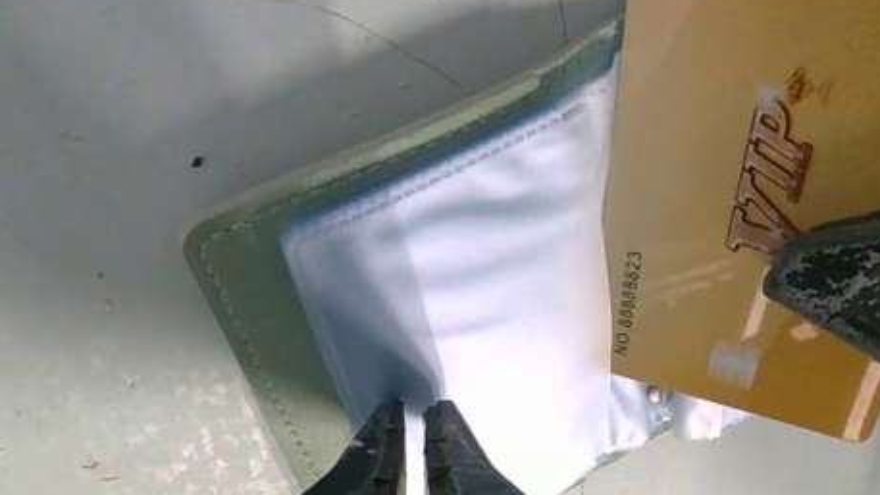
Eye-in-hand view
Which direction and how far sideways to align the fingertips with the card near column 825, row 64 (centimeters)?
right by 6.1
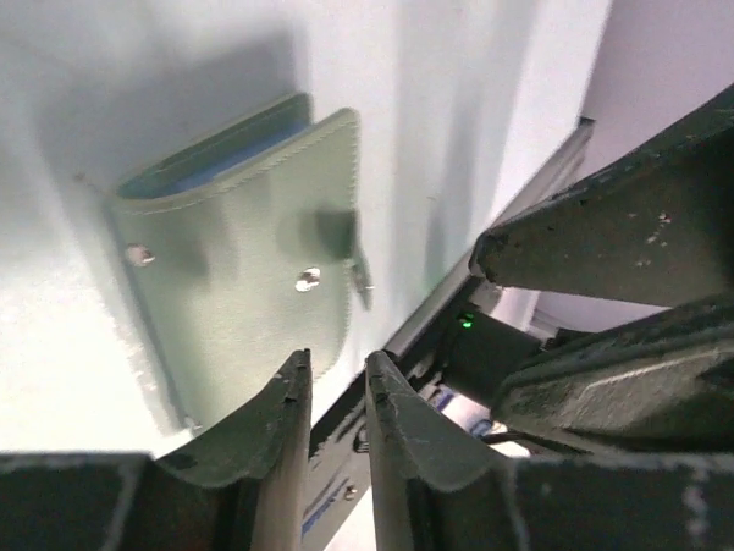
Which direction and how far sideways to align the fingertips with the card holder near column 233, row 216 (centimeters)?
left by 2.8
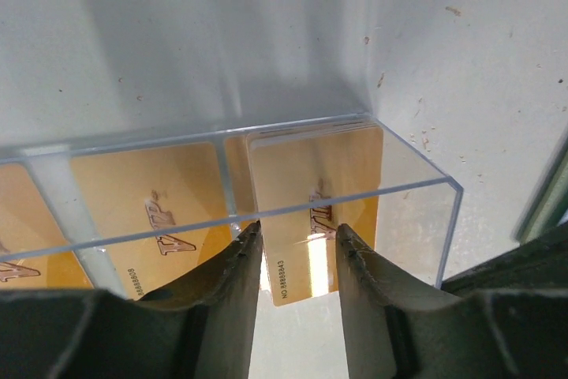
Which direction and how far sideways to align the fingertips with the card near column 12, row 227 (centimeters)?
left by 11.2
